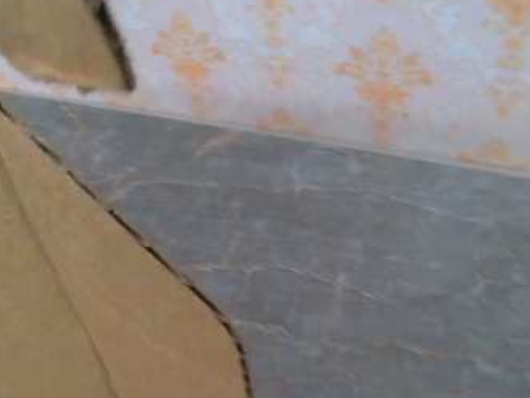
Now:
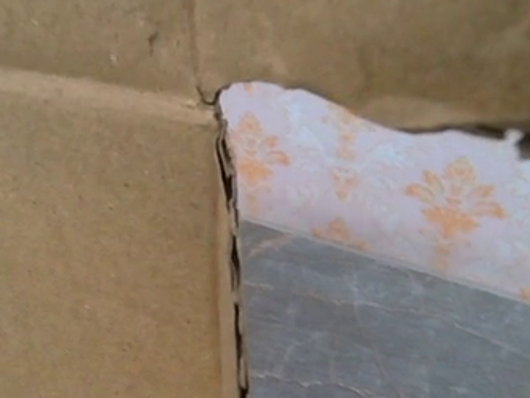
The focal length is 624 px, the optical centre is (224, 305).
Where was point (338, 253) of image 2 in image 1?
[280, 142]
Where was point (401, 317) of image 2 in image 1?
[339, 196]
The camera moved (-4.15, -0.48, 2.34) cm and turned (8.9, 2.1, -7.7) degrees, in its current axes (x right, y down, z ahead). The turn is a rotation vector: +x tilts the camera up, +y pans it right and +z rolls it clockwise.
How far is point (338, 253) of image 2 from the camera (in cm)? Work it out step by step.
In image 1: (280, 142)
Lens distortion: small
With the camera's turn undone = (280, 142) rotated by (-8.9, -2.1, 7.7) degrees = (270, 249)
Parallax in x = 270 - 338 = -68 px
Pixels from centre = 270 - 224 = 46 px
Depth = (focal length * move right - pixels from centre * move ahead) / parallax = (624 * (-4.15) - 46 * 2.34) / (-68) = (-2589.6 - 107.64) / (-68) = -2697.24 / (-68) = 39.7 cm
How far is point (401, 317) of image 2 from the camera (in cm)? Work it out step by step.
In image 1: (339, 196)
Lens distortion: small
With the camera's turn undone = (339, 196) rotated by (-8.9, -2.1, 7.7) degrees = (321, 309)
Parallax in x = 321 - 401 = -80 px
Pixels from centre = 321 - 224 = 97 px
Depth = (focal length * move right - pixels from centre * move ahead) / parallax = (624 * (-4.15) - 97 * 2.34) / (-80) = (-2589.6 - 226.98) / (-80) = -2816.58 / (-80) = 35.2 cm
